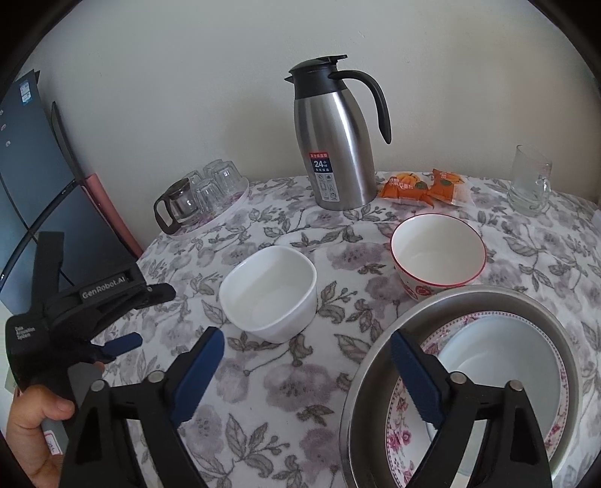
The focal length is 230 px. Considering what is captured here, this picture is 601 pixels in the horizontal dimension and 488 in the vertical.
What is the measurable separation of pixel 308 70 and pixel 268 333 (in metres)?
0.369

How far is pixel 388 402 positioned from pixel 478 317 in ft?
0.357

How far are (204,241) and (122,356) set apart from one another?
1.014 feet

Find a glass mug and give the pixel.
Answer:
(530, 180)

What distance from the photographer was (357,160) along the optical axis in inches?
13.90

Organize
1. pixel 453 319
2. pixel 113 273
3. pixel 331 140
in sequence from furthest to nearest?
pixel 331 140, pixel 453 319, pixel 113 273

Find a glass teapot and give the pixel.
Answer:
(177, 207)

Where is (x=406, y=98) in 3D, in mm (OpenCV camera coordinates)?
(213, -348, 357)

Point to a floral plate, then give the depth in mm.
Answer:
(400, 413), 139 mm

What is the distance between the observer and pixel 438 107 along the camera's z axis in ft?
1.121

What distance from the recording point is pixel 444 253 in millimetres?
266

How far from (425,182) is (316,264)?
0.247m

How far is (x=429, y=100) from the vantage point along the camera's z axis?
1.113ft

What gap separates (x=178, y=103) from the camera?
499 millimetres

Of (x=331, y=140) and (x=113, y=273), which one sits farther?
(x=331, y=140)

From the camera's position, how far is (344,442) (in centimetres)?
12.8

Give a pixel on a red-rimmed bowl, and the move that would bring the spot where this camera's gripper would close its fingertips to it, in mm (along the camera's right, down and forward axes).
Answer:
(438, 255), offset (178, -49, 144)

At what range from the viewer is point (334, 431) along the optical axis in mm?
180

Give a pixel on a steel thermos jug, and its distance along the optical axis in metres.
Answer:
(334, 150), 0.337 metres

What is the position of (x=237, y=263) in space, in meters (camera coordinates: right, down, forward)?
(-0.118, -0.002, 0.392)

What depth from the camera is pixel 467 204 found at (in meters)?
0.309

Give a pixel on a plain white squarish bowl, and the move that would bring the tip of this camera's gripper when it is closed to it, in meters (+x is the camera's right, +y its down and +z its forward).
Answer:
[269,293], offset (-0.051, 0.003, 0.189)

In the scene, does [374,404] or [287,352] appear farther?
[287,352]
